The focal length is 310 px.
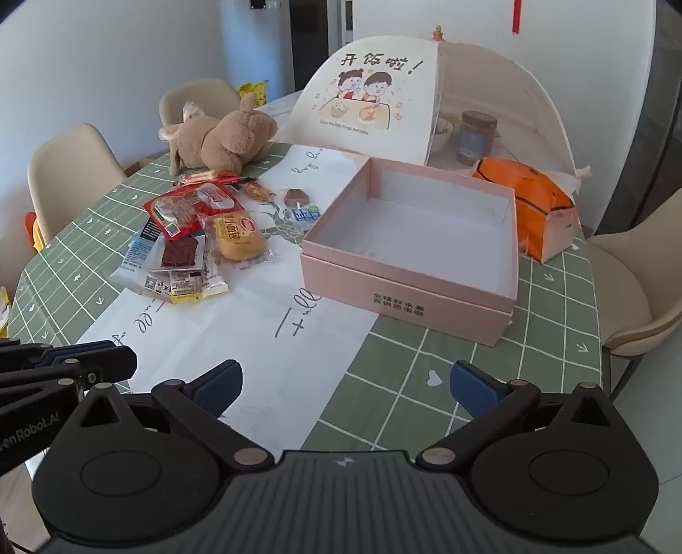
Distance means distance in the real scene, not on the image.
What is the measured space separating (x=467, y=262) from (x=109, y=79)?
2.270 meters

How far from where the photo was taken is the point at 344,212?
1.218ft

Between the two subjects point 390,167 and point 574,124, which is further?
point 574,124

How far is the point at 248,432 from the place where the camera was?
22.9cm

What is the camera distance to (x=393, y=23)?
1.461 meters

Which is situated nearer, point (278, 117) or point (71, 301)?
point (71, 301)

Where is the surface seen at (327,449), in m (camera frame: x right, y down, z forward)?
(-0.011, 0.132, 0.219)

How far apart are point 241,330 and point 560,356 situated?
0.324 meters

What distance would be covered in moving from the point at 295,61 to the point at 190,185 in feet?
11.053

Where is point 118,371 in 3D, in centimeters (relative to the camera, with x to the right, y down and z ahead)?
(-11.7, 4.8, 13.2)

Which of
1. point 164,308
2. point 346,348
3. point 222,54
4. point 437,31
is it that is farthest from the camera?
point 222,54

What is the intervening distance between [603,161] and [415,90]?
1.725 meters

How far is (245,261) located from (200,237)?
0.216 ft

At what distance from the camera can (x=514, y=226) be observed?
303mm

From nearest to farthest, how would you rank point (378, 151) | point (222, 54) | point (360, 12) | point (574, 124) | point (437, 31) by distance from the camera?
point (378, 151)
point (437, 31)
point (574, 124)
point (360, 12)
point (222, 54)

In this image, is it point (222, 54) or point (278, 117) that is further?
point (222, 54)

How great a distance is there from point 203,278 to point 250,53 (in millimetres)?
2924

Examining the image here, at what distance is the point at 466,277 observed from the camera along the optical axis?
339 mm

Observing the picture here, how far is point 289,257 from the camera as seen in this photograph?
1.228 ft

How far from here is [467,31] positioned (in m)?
1.300

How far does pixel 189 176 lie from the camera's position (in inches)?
18.85

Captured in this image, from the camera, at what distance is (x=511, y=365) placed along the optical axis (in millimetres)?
261

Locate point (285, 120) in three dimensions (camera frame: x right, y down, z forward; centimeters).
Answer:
(-15.0, -42.2, 77.7)
